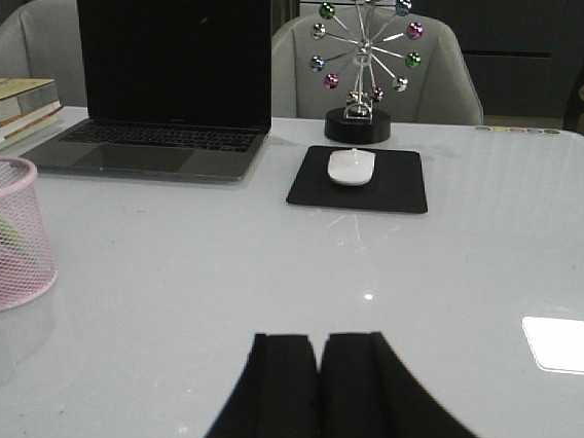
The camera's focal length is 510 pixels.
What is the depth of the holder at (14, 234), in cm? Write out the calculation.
Real size ≈ 12.1 cm
Edges: (21, 157), (21, 304)
Apparent size = 304 − 157 = 147 px
Distance = focal length × real size ÷ apparent size = 510 × 12.1 ÷ 147 = 42.0 cm
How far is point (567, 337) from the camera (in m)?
0.390
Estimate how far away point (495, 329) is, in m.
0.397
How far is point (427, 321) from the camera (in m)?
0.403
